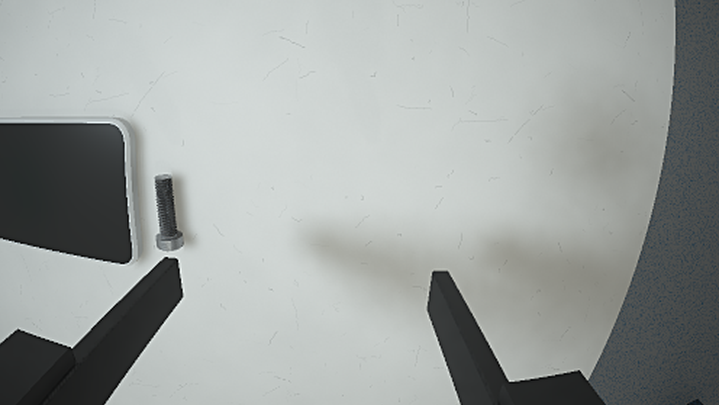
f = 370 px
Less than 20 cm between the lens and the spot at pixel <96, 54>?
yes
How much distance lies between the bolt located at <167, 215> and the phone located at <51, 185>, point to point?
6.6 cm
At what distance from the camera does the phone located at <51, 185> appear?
13.3 cm
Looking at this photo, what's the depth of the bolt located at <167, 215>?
14.1 cm
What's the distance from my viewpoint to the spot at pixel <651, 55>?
14.3 cm
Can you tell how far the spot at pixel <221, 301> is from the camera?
16.4 cm
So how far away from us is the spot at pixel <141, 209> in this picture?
14.8 cm
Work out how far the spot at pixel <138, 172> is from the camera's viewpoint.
14.3 cm
